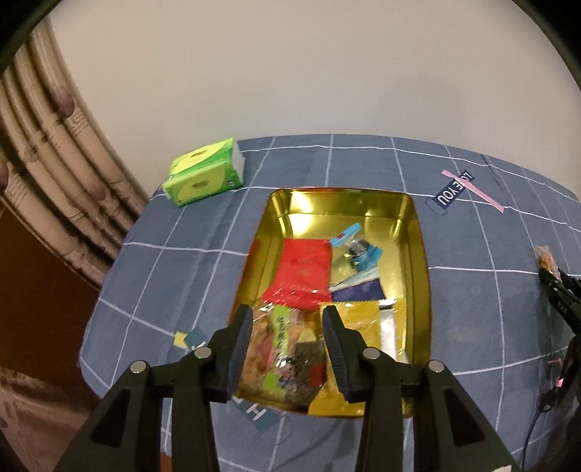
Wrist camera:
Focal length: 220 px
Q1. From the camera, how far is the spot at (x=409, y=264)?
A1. 23.2 centimeters.

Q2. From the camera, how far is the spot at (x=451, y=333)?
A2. 17.8 centimeters.

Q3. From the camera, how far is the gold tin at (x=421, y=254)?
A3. 19.4 centimeters.

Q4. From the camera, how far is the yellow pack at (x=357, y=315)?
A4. 16.8 centimeters.

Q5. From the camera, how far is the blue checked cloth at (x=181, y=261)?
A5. 30.1 centimeters.

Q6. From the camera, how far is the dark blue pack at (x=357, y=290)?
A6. 19.5 centimeters.

